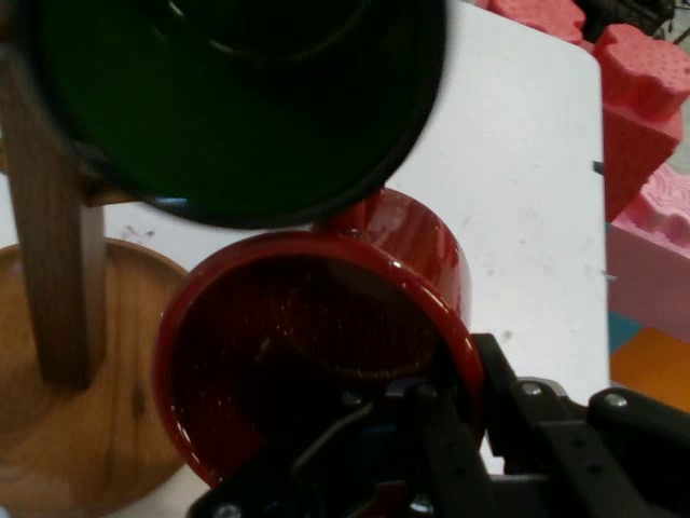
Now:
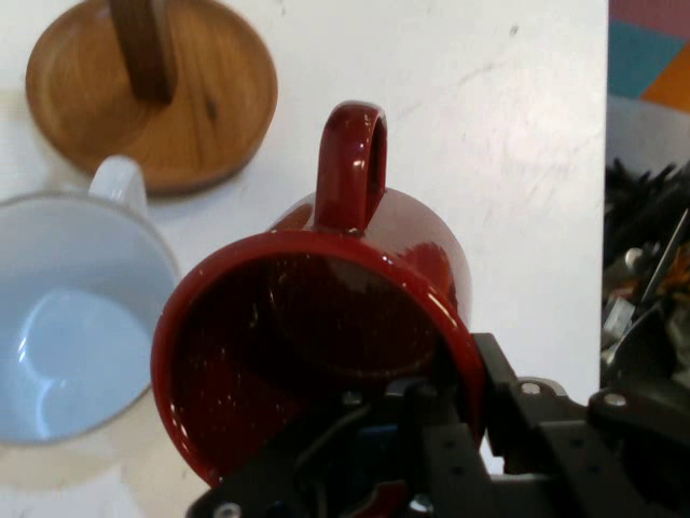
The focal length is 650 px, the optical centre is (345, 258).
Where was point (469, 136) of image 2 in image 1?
hidden
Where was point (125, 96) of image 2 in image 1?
[29, 374]
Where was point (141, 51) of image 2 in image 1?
[59, 334]
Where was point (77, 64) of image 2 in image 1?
out of view
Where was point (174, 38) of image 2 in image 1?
[113, 303]
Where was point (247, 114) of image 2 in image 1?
hidden
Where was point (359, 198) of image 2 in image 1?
moved
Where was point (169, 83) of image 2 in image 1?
[91, 367]
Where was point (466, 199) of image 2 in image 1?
out of view
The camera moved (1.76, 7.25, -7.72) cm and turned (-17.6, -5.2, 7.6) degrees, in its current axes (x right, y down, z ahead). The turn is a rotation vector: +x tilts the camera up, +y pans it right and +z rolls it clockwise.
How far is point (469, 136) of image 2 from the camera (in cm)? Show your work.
Match in image 1: hidden, so can't triangulate
Estimated depth ≈ 42.8 cm
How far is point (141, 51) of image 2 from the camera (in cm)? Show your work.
Match in image 1: (59, 334)
Lens distortion: small
With the camera's turn undone = (59, 334) rotated by (17.6, 5.2, -7.6) degrees = (125, 166)
Shift in y = 166 - 51 = 115 px
Pixels from centre = 166 - 258 = -92 px
Depth = (focal length · move down - pixels from centre · move ahead) / shift = (650 · 7.25 - (-92) · (-7.72)) / 115 = (4712.5 - 710.24) / 115 = 4002.26 / 115 = 34.8 cm
